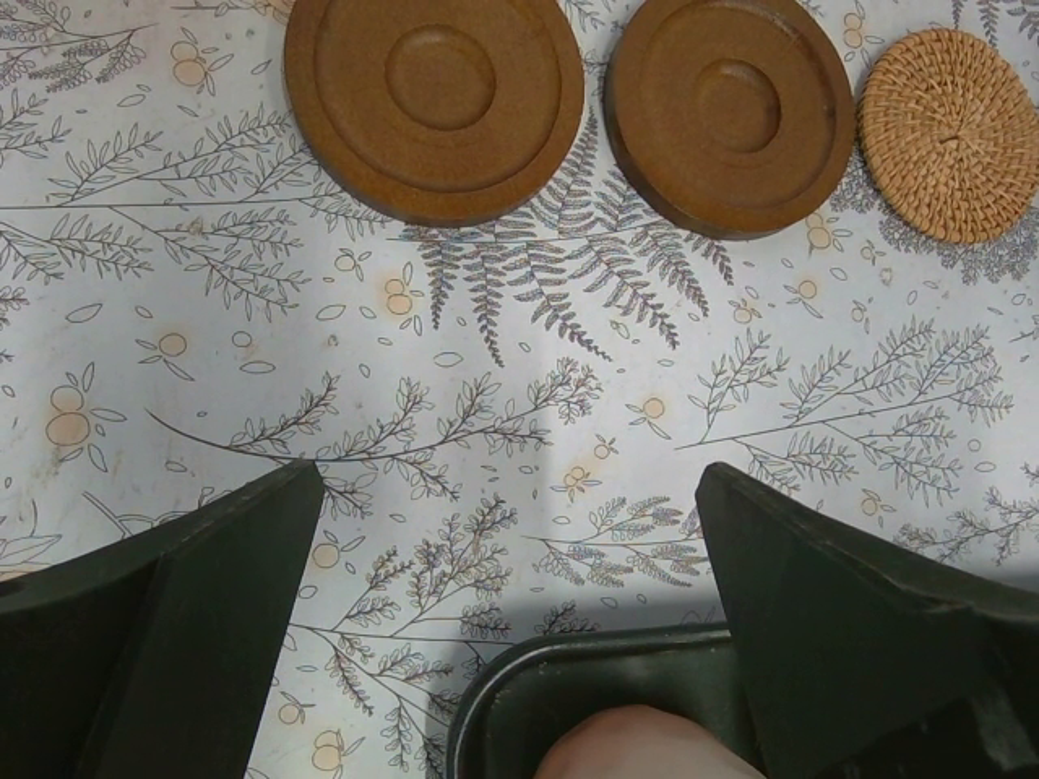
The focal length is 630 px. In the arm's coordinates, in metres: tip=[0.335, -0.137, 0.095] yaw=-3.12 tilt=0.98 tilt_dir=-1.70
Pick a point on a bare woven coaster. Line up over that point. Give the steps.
Bare woven coaster: at (947, 120)
Where the gripper would land: (458, 468)
Offset right in the picture: about 0.217 m
Offset up in the picture: about 0.155 m
Picture right, in the arm's axes = (cos(yaw), sin(yaw)) = (cos(-3.12), sin(-3.12)) = (-1.000, -0.022)
Picture up, in the arm's axes = (-sin(yaw), cos(yaw)) = (0.022, -1.000)
Move = offset right * picture right + offset up * picture up = 0.217 * (-1.000, -0.022) + 0.155 * (0.022, -1.000) = (-0.214, -0.160) m
New position = tip + move = (0.335, -0.137) + (-0.214, -0.160) = (0.121, -0.297) m
Length of the move = sqrt((-0.214)^2 + (-0.160)^2) = 0.267 m
Lined up before moving (within 0.02 m)? 0.267 >= 0.02, so no
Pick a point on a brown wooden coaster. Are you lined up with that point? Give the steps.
Brown wooden coaster: at (442, 106)
Where the gripper would land: (458, 468)
Offset right in the picture: about -0.009 m
Offset up in the picture: about 0.133 m
Picture right, in the arm's axes = (cos(yaw), sin(yaw)) = (cos(-3.12), sin(-3.12)) = (-1.000, -0.022)
Picture up, in the arm's axes = (-sin(yaw), cos(yaw)) = (0.022, -1.000)
Move = offset right * picture right + offset up * picture up = -0.009 * (-1.000, -0.022) + 0.133 * (0.022, -1.000) = (0.012, -0.133) m
New position = tip + move = (0.335, -0.137) + (0.012, -0.133) = (0.347, -0.270) m
Length of the move = sqrt(0.012^2 + (-0.133)^2) = 0.134 m
Lined up (within 0.02 m)? 0.134 >= 0.02, so no
